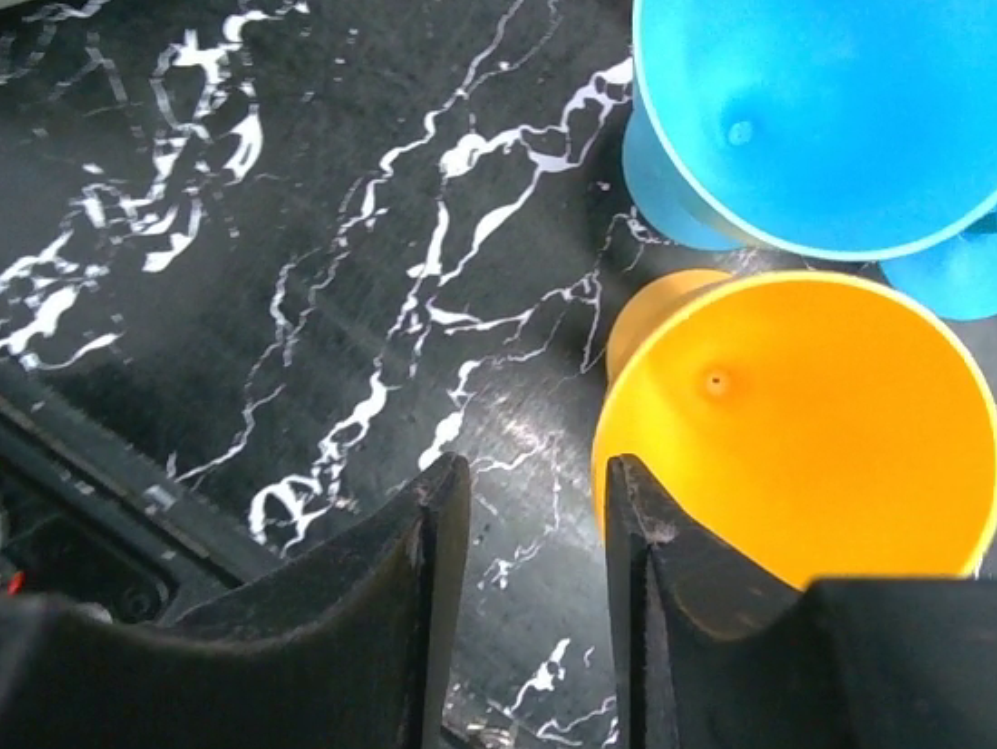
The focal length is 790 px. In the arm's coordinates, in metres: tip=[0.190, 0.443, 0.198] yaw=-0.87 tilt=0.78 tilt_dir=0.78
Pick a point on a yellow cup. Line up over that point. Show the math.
Yellow cup: at (800, 405)
Going straight down, the gripper lands at: (580, 381)
Error right in the image: about 0.069 m
Error up in the image: about 0.002 m
Image right, in the arm's axes = (cos(yaw), sin(yaw)) = (cos(-0.87), sin(-0.87)) = (0.645, -0.764)
Image up, in the arm's axes = (-sin(yaw), cos(yaw)) = (0.764, 0.645)
Move = error right * image right + error up * image up = 0.069 * (0.645, -0.764) + 0.002 * (0.764, 0.645) = (0.046, -0.051) m
New position = tip + move = (0.190, 0.443) + (0.046, -0.051) = (0.236, 0.392) m
Distance to move = sqrt(0.046^2 + (-0.051)^2) = 0.069 m
Lined up already (within 0.02 m)? 0.069 >= 0.02, so no
